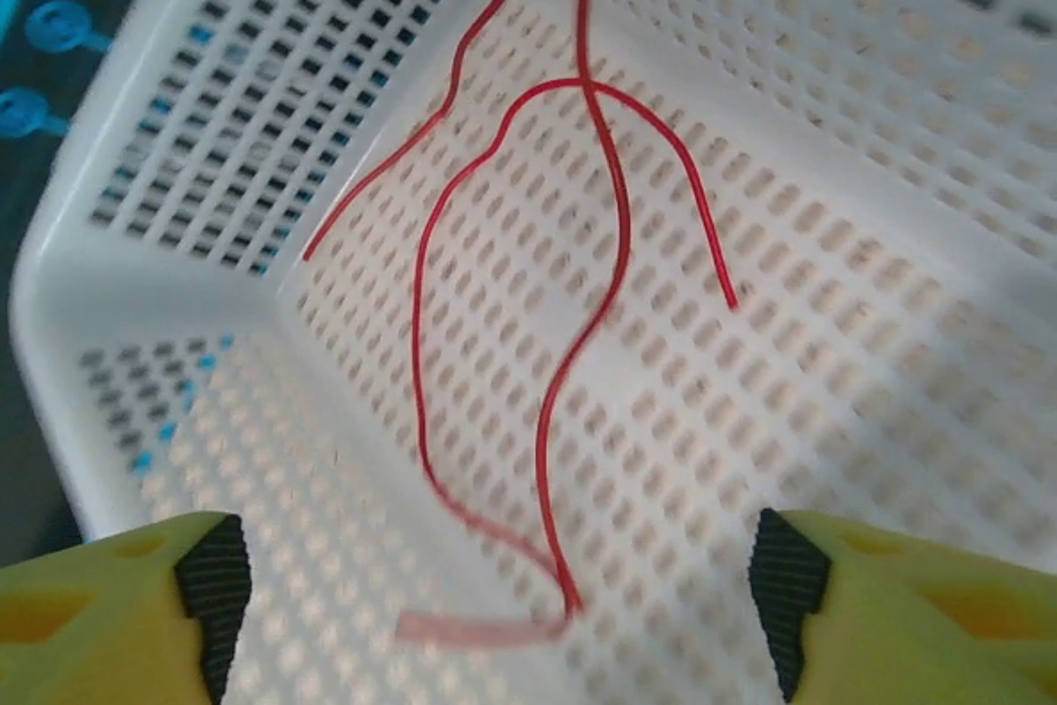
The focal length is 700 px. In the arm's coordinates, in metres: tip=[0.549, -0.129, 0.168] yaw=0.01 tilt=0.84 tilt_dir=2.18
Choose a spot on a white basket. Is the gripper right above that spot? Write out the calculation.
White basket: at (832, 20)
Spot straight below the gripper: (750, 480)
Gap right in the image ≈ 0.041 m
Gap up in the image ≈ 0.109 m
Image right, in the arm's axes = (cos(yaw), sin(yaw)) = (cos(0.01), sin(0.01)) = (1.000, 0.010)
Image up, in the arm's axes = (-sin(yaw), cos(yaw)) = (-0.010, 1.000)
Move = gap right × image right + gap up × image up = 0.041 × (1.000, 0.010) + 0.109 × (-0.010, 1.000) = (0.040, 0.109) m
Goal = tip + move = (0.549, -0.129) + (0.040, 0.109) = (0.589, -0.020) m
Distance to move = √(0.040² + 0.109²) = 0.116 m
Lined up (within 0.02 m)? 0.116 ≥ 0.02, so no
